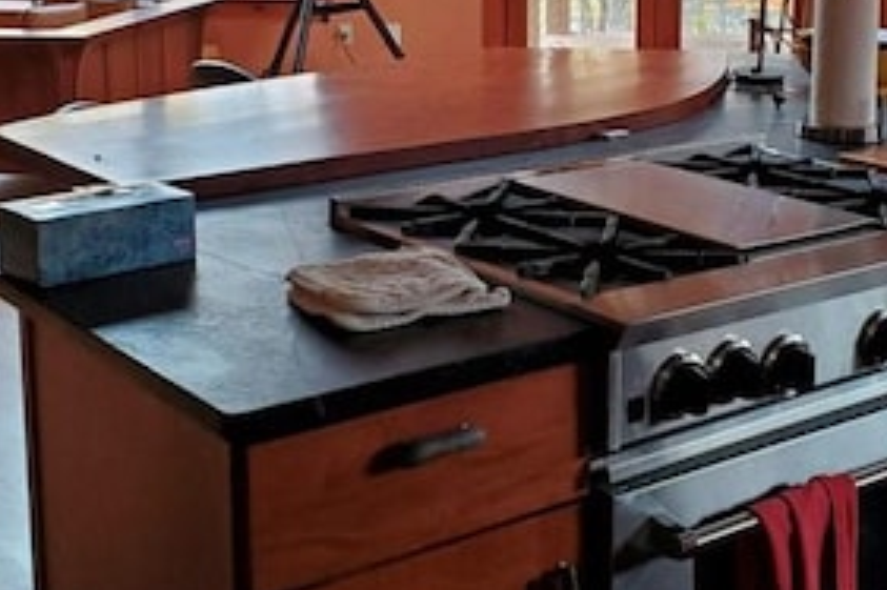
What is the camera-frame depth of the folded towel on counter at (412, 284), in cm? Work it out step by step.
Edge pixels: (286, 277), (511, 300)
Real size across the view ≈ 26.2 cm
Size in pixels = √((511 - 286)² + (300 - 277)²) = 226 px
Focal length ≈ 1470 px
Depth = focal length × real size / size in pixels = 1470 × 26.2 / 226 = 170.4 cm
